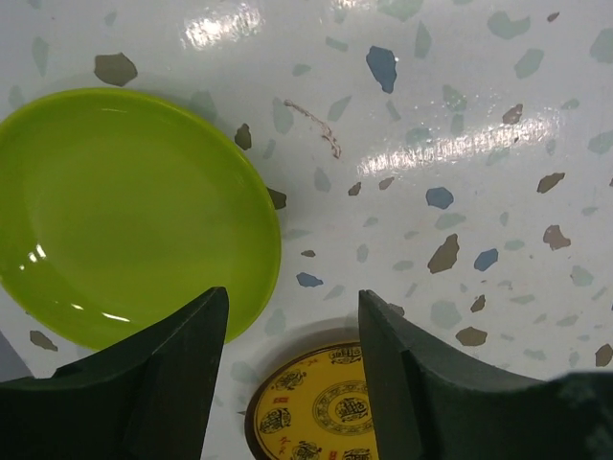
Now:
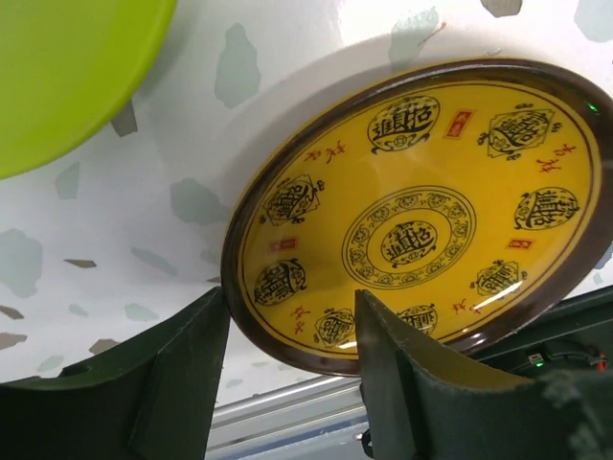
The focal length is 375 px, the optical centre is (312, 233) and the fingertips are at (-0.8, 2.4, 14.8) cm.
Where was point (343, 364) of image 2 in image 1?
out of view
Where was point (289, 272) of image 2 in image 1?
[282, 415]
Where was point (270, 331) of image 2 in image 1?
[265, 450]
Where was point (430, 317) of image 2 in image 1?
[366, 457]
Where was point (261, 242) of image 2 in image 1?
[270, 397]
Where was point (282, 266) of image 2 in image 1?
[278, 411]
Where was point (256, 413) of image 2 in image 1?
out of view
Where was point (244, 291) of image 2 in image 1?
[258, 424]
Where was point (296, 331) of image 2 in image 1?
[280, 452]
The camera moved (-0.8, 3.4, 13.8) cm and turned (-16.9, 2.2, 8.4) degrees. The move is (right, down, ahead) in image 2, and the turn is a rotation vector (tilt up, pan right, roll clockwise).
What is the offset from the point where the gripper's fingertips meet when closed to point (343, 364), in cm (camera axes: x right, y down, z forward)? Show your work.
Same point in image 1: out of view, so can't triangulate
Estimated depth ≈ 18.3 cm
Right of the camera = (x − centre x) × depth ÷ focal length = (343 − 312) × 18.3 ÷ 375 = 1.5 cm
Down from the camera = (y − centre y) × depth ÷ focal length = (364 − 233) × 18.3 ÷ 375 = 6.4 cm
Offset = (right, down, depth) − fingertips = (1.5, 6.4, 18.3) − (-0.8, 2.4, 14.8) = (2.3, 4.0, 3.5) cm
Would the fingertips close on that exact spot? no
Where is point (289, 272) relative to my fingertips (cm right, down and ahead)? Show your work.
Same point in image 1: (282, 415)
Lens distortion: small, but the parallax is too slight for a reliable depth
Estimated depth ≈ 14.6 cm
Right of the camera = (x − centre x) × depth ÷ focal length = (289 − 312) × 14.6 ÷ 375 = -0.9 cm
Down from the camera = (y − centre y) × depth ÷ focal length = (272 − 233) × 14.6 ÷ 375 = 1.5 cm
Offset = (right, down, depth) − fingertips = (-0.9, 1.5, 14.6) − (-0.8, 2.4, 14.8) = (-0.1, -0.9, -0.2) cm
Would the fingertips close on that exact spot? maybe
